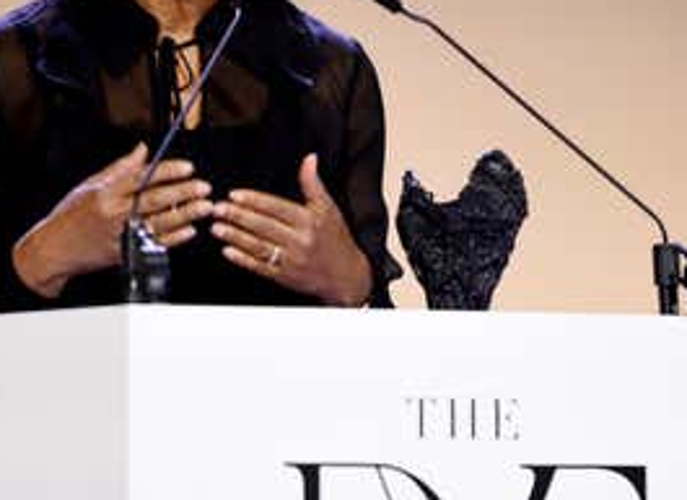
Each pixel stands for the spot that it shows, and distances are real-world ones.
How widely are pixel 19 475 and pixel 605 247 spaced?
5245 millimetres

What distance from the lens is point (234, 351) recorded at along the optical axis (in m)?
4.72

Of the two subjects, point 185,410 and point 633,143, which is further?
point 633,143

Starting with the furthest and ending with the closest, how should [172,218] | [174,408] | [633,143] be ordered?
[633,143], [172,218], [174,408]

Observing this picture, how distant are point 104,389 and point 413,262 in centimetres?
125

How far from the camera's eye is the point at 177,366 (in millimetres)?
4662

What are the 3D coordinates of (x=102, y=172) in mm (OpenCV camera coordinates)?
(-250, -81, 5924)

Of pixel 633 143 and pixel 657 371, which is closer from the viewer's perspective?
pixel 657 371

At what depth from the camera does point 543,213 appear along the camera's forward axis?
32.9ft

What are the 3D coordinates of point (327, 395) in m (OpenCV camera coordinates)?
(-0.01, 0.12, 4.81)

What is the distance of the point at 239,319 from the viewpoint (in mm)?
4736

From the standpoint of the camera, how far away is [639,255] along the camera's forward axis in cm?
1011

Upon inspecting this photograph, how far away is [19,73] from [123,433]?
5.07 ft

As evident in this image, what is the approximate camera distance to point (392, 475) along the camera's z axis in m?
4.84

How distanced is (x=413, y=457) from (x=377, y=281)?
1.35 metres

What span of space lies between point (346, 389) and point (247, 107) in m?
1.42

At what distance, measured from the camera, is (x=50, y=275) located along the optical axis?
5788 mm

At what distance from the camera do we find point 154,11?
6.27 m

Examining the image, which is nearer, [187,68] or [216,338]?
[216,338]

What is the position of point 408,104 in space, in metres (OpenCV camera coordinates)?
(0.11, -0.25, 9.91)

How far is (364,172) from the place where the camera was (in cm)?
637

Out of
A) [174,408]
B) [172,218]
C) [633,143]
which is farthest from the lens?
[633,143]

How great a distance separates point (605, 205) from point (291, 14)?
3769mm
